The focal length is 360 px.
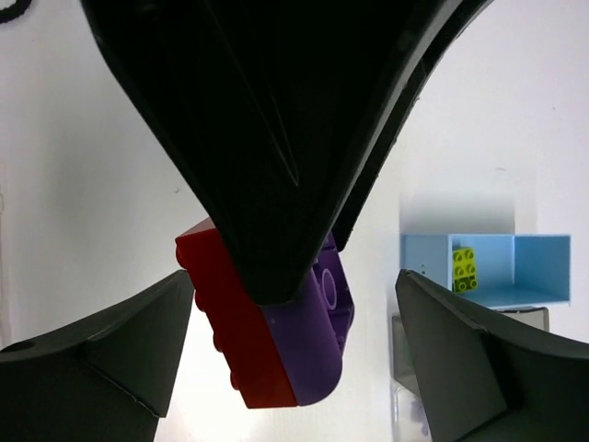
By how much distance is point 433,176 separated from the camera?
41.4 centimetres

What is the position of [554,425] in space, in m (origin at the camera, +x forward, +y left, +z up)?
(0.062, -0.044, -0.035)

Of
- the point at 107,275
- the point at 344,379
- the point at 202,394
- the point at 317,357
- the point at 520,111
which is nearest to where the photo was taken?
the point at 317,357

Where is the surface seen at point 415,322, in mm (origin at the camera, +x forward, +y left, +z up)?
(127, -40, -34)

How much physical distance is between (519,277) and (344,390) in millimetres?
257

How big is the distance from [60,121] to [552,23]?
1.945 ft

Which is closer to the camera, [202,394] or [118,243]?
[118,243]

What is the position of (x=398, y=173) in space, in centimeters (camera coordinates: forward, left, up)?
(39.8, -10.7, 5.7)

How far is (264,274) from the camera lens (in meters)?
0.091

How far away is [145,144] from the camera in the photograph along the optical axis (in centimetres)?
31.4

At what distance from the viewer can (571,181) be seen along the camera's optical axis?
48.9 cm

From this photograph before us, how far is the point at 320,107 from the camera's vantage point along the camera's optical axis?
0.070 metres

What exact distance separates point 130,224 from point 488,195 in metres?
0.400

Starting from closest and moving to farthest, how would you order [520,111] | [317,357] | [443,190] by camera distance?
[317,357]
[443,190]
[520,111]

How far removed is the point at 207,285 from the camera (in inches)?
4.17

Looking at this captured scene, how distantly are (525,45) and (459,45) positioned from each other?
0.353ft

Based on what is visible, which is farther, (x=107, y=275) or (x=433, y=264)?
(x=433, y=264)

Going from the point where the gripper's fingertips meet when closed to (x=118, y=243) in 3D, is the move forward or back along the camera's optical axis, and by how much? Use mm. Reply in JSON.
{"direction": "forward", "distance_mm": 157}

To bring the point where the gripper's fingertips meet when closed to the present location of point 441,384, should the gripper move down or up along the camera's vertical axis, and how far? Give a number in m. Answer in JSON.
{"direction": "down", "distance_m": 0.025}

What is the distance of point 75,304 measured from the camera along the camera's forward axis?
0.294 metres

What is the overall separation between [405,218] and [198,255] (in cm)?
33.1

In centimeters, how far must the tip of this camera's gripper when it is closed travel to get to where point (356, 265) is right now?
24.0

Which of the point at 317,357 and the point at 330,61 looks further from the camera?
the point at 317,357

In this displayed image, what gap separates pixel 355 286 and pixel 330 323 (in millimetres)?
278

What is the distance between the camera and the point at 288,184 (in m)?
0.079

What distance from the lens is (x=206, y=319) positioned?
12.95 inches

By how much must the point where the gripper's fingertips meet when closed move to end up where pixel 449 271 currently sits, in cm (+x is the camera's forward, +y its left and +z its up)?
(18.0, -13.8, -2.0)
